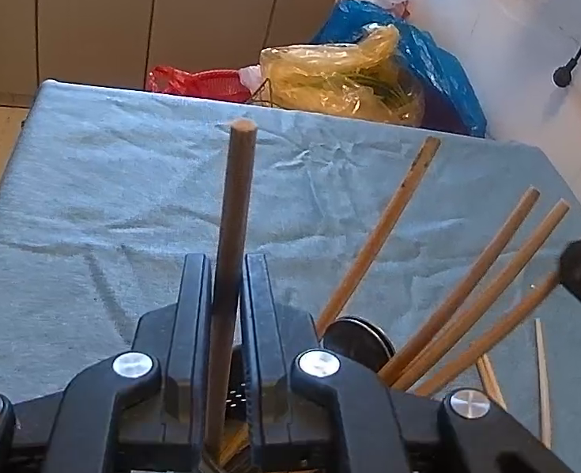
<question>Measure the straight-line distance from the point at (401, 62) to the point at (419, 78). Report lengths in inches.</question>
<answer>~2.2 in.</answer>
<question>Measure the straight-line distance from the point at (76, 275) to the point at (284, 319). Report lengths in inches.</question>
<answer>~11.1 in.</answer>
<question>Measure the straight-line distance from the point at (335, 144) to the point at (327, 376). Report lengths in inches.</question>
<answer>~18.9 in.</answer>
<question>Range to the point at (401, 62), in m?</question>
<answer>~0.928 m.</answer>
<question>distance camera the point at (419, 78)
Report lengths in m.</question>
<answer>~0.953 m.</answer>
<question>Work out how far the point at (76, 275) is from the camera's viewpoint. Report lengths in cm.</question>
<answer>~33.7 cm.</answer>
